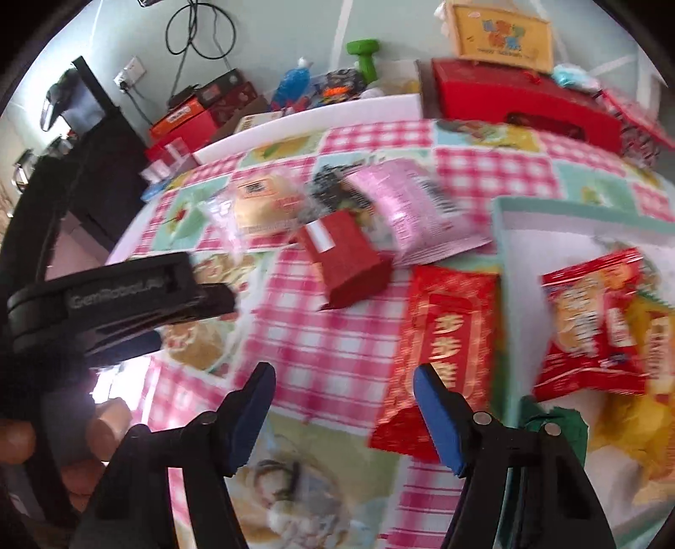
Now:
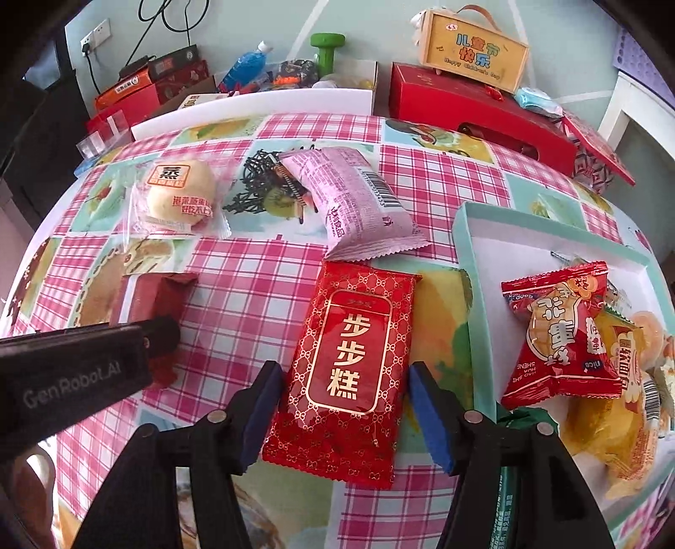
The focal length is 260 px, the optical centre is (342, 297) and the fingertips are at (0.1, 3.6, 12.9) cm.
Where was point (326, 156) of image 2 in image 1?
[387, 170]
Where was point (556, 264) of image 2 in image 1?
[599, 250]
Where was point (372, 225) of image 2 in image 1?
[435, 231]
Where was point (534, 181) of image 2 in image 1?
[582, 166]
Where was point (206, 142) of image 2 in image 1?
[273, 162]
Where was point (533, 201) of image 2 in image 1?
[582, 187]
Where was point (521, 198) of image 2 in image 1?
[571, 185]
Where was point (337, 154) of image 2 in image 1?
[396, 167]
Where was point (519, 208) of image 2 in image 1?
[570, 195]
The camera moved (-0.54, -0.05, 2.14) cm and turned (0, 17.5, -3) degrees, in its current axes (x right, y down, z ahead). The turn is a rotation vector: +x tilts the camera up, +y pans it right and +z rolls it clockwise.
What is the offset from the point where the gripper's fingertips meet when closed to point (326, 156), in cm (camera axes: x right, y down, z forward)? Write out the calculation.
Match in image 1: (387, 170)
Lens distortion: too large to triangulate
Depth by eye: about 15.1 cm
Right of the camera: about -1.0 cm
Down from the camera: about -9.2 cm
Offset = (right, down, depth) - fingertips = (-1.0, -9.2, 15.1) - (0.1, 3.6, 12.9) = (-1.1, -12.8, 2.2) cm
Is that point where the fingertips would close? no
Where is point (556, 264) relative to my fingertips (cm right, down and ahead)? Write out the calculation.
Match in image 1: (599, 250)
Lens distortion: too large to triangulate
Depth by eye: about 15.3 cm
Right of the camera: about 17.0 cm
Down from the camera: about -2.6 cm
Offset = (right, down, depth) - fingertips = (17.0, -2.6, 15.3) - (0.1, 3.6, 12.9) = (16.9, -6.2, 2.4) cm
Is that point where the fingertips would close? no
